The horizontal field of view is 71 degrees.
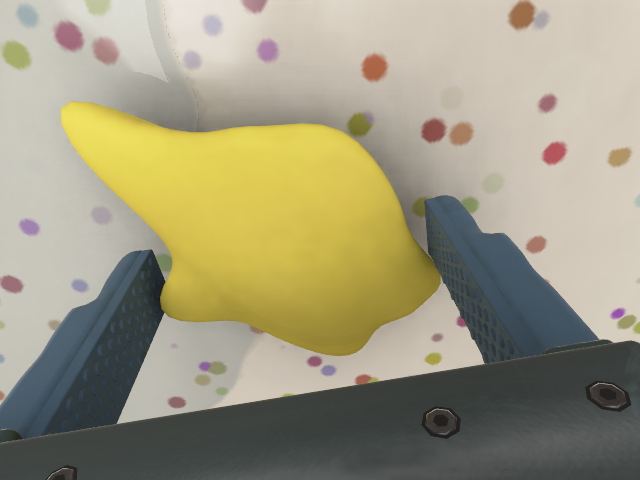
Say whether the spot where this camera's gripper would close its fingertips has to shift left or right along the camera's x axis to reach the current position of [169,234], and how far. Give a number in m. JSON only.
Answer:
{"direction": "left", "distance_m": 0.034}

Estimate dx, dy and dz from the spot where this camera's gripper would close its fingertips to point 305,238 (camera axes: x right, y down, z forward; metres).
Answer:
(0.005, -0.004, -0.022)

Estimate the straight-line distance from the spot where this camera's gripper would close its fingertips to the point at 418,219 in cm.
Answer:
5.5

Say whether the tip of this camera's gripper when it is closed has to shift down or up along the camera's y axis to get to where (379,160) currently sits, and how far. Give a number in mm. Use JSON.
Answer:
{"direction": "up", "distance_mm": 32}

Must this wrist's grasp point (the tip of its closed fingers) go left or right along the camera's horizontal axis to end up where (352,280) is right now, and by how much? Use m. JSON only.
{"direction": "right", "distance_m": 0.019}

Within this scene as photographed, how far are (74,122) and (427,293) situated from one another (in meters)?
0.117

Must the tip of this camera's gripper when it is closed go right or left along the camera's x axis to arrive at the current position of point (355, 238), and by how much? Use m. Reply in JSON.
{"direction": "right", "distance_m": 0.020}

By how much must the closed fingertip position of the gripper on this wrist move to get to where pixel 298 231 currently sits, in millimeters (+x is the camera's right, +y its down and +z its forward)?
(3, -6, -23)

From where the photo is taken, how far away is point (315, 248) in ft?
0.434

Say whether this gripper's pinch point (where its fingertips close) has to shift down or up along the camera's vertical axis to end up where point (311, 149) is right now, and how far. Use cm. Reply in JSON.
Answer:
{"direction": "up", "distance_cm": 2.8}

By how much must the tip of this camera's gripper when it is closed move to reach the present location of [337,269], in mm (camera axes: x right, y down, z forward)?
(15, 6, -18)

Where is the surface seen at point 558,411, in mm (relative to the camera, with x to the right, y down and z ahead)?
(29, 21, 55)

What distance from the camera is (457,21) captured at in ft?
0.463

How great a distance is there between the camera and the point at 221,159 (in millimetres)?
119

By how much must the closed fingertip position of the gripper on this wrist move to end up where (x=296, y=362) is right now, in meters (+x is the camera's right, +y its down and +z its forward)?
(-0.002, 0.055, 0.061)

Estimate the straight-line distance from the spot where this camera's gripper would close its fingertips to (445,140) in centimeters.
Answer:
6.7

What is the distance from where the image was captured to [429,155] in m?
0.163

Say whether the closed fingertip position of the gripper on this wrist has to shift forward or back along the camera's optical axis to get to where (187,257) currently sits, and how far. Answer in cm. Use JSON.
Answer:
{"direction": "back", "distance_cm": 2.1}

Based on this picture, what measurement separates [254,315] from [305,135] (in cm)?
5.6

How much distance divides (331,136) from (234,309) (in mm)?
59
